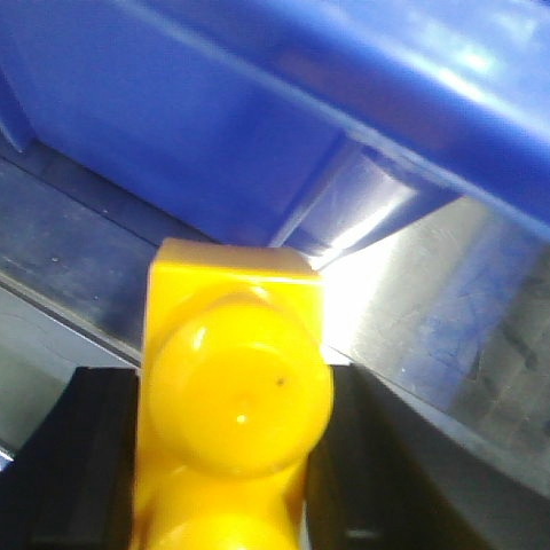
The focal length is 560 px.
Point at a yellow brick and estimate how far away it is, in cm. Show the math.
Position in the image: (236, 391)
Edge pixels: (140, 393), (331, 408)
Apparent size = √((331 - 140)² + (408 - 393)²) = 192 px
Physical size ≈ 3.0 cm
Distance from the camera = focal length · physical size / apparent size = 560 · 3.0 / 192 = 8.8 cm
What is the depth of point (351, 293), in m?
0.236
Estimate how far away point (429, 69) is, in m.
0.064
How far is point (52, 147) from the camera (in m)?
0.212
